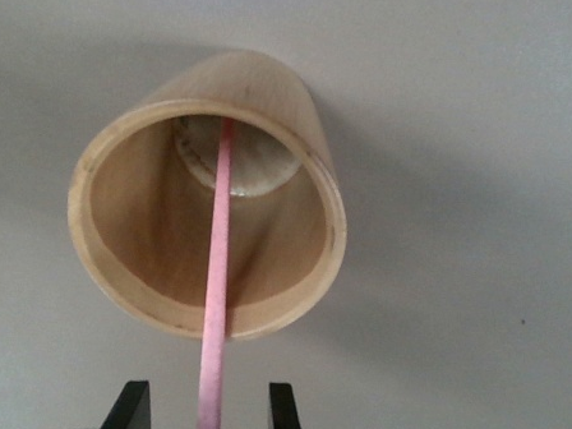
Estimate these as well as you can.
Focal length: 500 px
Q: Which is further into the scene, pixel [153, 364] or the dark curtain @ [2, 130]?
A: Not in view.
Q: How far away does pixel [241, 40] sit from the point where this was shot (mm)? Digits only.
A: 243
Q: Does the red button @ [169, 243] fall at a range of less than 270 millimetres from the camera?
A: Can't see any red button.
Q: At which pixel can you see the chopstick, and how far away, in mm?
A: [215, 307], 163 millimetres
